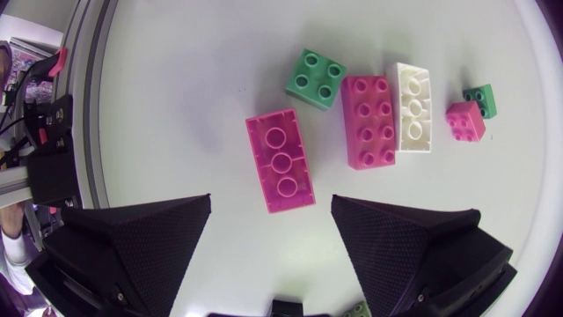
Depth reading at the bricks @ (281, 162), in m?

0.124

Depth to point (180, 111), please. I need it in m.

0.147

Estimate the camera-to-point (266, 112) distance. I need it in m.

0.143

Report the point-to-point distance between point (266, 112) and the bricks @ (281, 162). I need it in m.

0.041

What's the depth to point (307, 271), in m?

0.153

